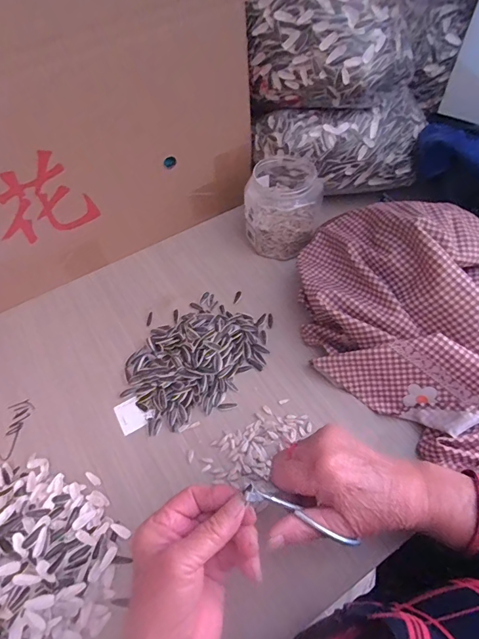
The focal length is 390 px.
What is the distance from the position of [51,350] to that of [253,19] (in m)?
0.49

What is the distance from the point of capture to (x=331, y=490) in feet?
0.94

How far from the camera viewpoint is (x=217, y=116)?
0.52 meters

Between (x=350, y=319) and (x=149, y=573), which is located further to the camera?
(x=350, y=319)

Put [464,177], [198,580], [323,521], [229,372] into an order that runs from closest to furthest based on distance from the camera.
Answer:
1. [198,580]
2. [323,521]
3. [229,372]
4. [464,177]

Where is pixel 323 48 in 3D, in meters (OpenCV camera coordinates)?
(0.105, -0.337, 0.481)

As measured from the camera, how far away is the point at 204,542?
0.854 ft

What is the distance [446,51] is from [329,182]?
0.26 m

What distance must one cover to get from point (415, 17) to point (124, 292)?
0.60 metres

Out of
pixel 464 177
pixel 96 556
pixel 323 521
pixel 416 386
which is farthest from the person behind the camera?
pixel 464 177

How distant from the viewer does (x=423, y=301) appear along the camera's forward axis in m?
0.41

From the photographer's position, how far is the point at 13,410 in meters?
0.46

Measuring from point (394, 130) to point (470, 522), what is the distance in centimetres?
49.8

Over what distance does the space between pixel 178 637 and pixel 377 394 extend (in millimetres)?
296

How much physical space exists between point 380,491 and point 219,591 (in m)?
0.14

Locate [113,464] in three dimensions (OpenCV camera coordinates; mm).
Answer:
(-136, 156, 416)

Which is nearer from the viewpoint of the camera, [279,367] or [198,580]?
[198,580]

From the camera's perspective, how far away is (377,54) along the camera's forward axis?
48.0cm

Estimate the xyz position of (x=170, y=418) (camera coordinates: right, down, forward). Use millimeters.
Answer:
(-78, 112, 440)

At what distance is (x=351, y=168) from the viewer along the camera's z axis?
1.849 feet

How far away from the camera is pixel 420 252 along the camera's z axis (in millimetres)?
409

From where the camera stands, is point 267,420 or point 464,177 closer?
point 267,420

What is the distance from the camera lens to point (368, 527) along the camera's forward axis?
286 millimetres
